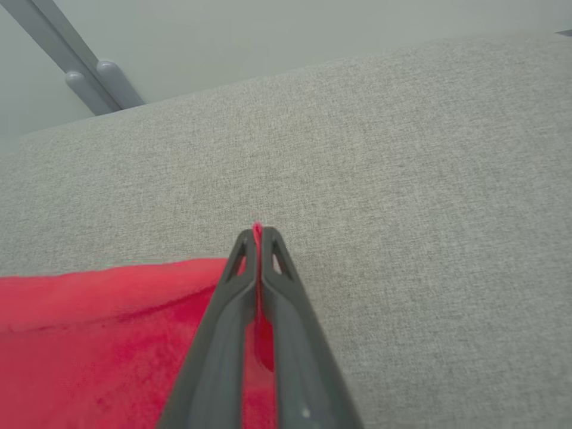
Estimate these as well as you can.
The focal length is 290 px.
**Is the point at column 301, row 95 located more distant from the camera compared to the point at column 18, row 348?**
Yes.

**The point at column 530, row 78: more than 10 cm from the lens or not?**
Yes.

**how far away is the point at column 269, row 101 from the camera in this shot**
Around 23.8 cm.

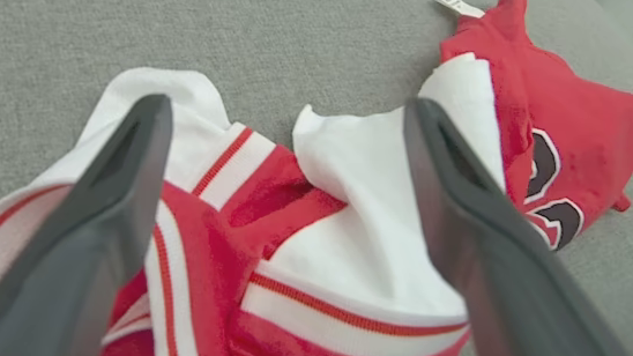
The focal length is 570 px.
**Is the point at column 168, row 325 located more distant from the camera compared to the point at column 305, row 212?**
No.

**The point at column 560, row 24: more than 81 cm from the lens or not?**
No.

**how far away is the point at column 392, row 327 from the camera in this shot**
Around 18.0 cm.

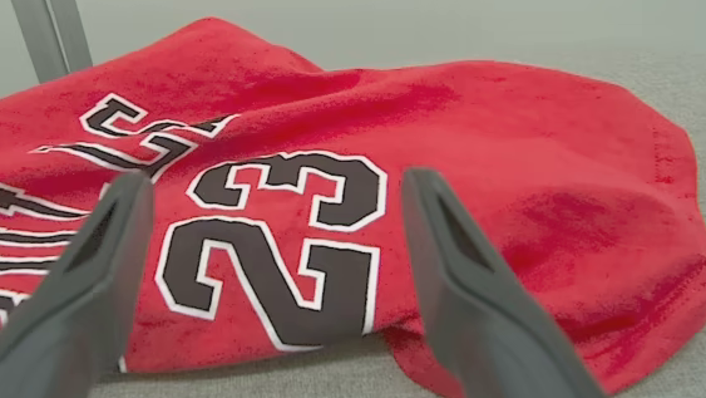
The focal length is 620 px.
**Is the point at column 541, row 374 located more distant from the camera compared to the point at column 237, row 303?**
No.

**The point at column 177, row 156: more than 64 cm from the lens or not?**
No.

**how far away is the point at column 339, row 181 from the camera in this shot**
Around 26.8 cm.

